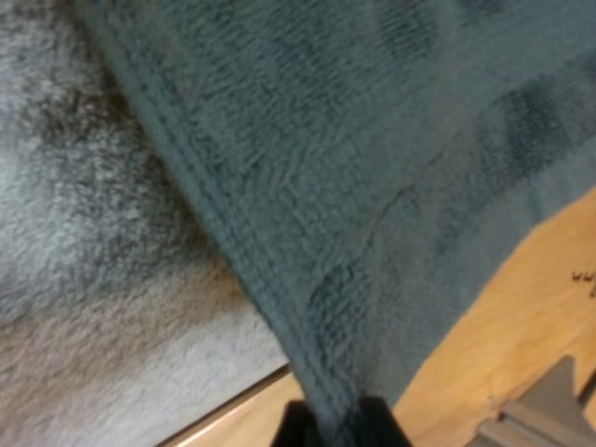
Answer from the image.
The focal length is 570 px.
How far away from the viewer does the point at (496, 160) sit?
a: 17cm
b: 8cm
a
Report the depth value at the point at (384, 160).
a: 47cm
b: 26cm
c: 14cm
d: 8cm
c
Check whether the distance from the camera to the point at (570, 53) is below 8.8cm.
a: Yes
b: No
b
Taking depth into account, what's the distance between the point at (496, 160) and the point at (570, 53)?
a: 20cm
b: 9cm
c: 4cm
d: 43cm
c
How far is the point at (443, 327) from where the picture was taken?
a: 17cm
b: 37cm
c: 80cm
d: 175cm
a
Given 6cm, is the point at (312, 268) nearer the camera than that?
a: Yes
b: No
b
